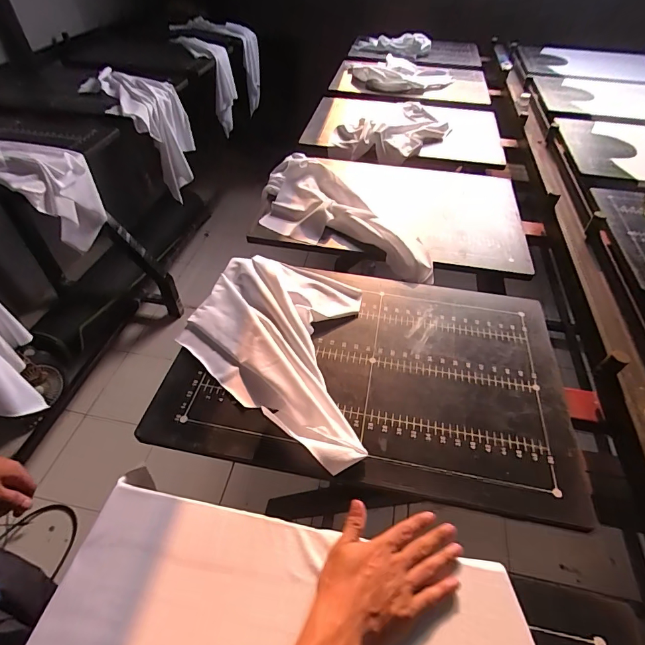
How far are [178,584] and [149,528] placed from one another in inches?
2.87

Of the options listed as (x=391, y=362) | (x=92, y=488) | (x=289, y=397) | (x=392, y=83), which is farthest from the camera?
(x=392, y=83)

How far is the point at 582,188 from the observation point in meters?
1.079

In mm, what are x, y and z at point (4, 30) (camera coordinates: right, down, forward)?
(-1371, -1262, 1701)

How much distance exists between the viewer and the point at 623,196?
1.040 metres

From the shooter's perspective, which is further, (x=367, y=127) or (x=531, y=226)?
(x=367, y=127)

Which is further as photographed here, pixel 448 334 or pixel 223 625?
pixel 448 334

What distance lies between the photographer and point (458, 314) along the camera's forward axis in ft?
2.336

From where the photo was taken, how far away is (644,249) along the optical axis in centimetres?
88.8

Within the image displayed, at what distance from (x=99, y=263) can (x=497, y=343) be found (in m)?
1.796

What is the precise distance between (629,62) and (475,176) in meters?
1.642

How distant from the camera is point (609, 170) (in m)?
1.164

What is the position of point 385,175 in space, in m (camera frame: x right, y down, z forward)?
(0.186, -0.437, 1.171)

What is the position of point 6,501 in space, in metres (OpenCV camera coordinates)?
(-0.425, 0.240, 0.530)

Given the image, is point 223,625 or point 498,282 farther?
point 498,282

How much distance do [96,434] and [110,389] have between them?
0.244 metres

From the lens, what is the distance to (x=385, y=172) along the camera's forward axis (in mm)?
1156

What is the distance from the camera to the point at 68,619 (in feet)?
1.336

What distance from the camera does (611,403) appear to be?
605 mm

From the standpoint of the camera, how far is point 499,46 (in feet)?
6.639

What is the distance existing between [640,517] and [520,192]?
3.752 feet

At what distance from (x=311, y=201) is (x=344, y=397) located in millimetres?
537

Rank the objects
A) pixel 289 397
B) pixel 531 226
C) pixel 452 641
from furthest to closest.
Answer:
1. pixel 531 226
2. pixel 289 397
3. pixel 452 641
